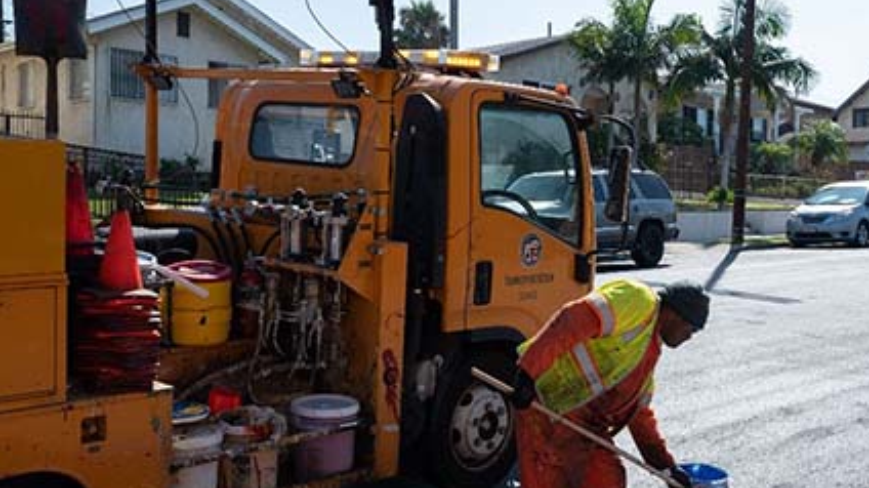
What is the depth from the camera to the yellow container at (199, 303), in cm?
502.3
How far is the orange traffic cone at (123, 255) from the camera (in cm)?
418.8
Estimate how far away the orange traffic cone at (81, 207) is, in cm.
416.4
